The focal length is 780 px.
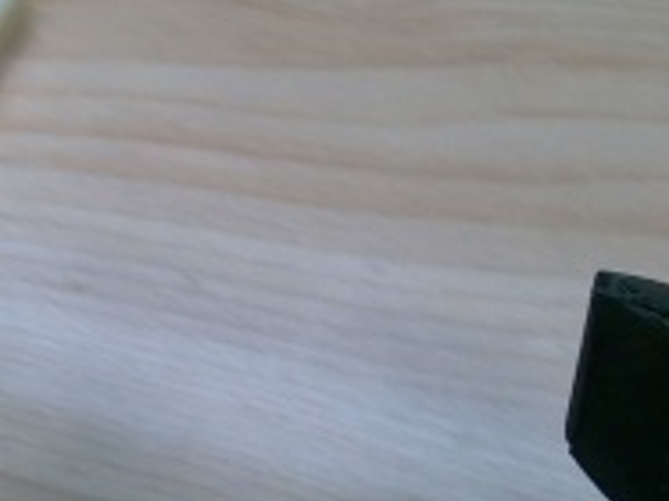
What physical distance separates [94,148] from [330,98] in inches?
1.99

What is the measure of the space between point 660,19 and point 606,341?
0.424ft

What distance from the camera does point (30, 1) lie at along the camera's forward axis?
16.8 centimetres

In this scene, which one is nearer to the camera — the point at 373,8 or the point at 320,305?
the point at 320,305

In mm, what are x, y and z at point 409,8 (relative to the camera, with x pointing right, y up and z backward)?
(16, 55, -186)

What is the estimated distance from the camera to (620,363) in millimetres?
90

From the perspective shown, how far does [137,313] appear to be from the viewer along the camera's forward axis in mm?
131

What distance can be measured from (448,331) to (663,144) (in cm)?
6.7

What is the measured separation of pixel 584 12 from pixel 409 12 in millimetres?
41

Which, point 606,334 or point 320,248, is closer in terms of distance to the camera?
point 606,334

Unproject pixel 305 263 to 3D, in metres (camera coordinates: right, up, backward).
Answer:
(-0.006, -0.002, -0.143)

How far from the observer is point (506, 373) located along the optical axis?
0.138 metres

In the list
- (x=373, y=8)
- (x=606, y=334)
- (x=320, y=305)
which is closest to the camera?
(x=606, y=334)

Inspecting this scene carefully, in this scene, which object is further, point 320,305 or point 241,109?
point 241,109

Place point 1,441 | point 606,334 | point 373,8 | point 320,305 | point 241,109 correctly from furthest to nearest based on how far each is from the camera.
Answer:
point 373,8, point 241,109, point 320,305, point 1,441, point 606,334

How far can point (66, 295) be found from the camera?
0.131m

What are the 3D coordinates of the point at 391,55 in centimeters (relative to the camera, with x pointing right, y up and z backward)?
(1.1, 4.2, -17.7)

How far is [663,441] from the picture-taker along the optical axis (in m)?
0.084

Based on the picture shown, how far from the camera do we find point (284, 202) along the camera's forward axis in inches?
5.89

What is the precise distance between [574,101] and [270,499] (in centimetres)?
10.8

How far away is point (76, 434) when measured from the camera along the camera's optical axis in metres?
0.118

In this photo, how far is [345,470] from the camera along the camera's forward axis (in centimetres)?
12.3
